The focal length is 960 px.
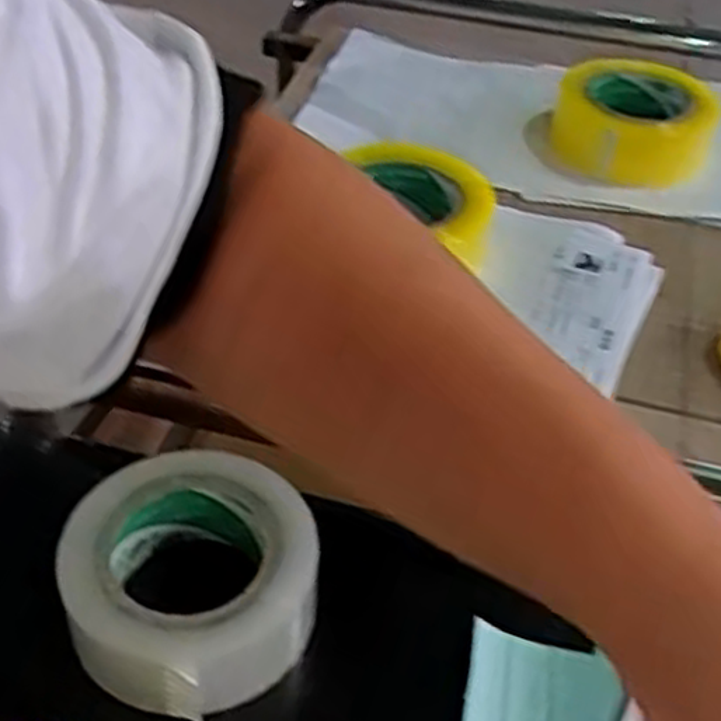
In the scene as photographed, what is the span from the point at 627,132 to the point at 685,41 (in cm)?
18.5

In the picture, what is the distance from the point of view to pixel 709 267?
0.718 meters

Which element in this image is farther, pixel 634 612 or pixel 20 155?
pixel 634 612

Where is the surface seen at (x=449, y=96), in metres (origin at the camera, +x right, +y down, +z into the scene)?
(0.082, -0.245, 0.880)

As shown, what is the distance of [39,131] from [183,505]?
32.9 cm

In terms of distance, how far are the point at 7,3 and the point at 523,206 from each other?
57.6 cm

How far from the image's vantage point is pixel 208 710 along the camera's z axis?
476mm

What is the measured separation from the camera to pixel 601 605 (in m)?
0.274

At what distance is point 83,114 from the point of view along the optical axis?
24.8cm

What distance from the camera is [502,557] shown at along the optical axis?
0.289 m

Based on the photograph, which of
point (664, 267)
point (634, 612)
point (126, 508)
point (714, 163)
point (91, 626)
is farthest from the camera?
point (714, 163)

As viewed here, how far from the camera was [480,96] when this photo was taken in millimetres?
884

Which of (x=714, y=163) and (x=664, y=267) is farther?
(x=714, y=163)

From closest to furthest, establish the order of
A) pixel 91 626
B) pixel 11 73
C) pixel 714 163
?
pixel 11 73
pixel 91 626
pixel 714 163

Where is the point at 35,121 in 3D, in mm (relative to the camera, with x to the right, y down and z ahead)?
(-81, -59, 234)

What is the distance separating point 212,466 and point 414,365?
0.264m

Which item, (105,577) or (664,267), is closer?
(105,577)

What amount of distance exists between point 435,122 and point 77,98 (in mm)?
654

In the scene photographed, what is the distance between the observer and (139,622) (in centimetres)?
46.1

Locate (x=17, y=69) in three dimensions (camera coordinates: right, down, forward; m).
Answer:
(-0.083, -0.071, 0.228)

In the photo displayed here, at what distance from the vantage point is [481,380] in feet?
0.928

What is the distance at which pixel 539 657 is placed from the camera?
0.521m

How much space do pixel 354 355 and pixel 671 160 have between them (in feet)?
1.901
